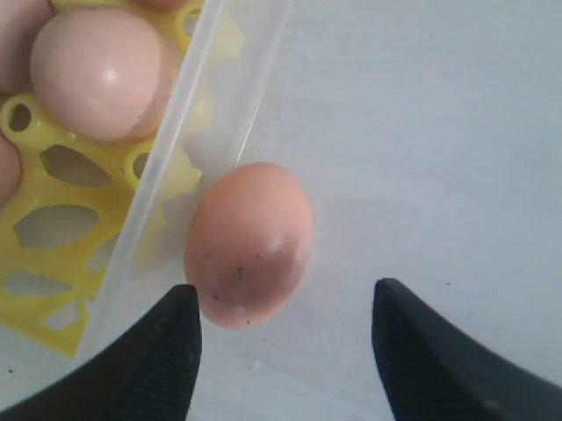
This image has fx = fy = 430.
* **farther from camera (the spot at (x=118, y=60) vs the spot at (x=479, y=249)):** The spot at (x=479, y=249)
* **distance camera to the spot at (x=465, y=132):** 0.168m
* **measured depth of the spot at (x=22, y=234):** 0.167m
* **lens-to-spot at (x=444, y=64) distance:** 0.170m
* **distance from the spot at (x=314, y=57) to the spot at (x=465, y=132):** 0.067m
